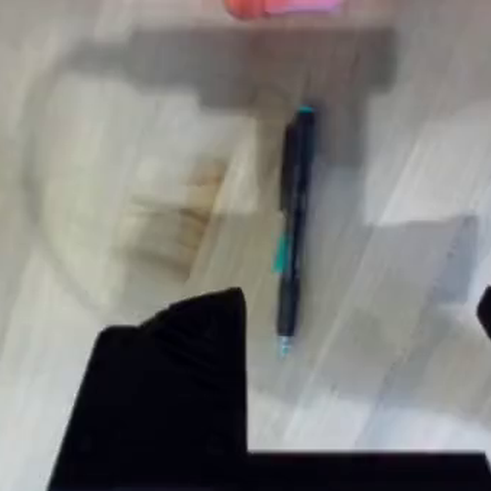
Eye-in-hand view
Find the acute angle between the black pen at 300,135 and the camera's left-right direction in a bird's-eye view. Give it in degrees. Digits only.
86

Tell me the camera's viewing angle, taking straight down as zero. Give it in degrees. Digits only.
13

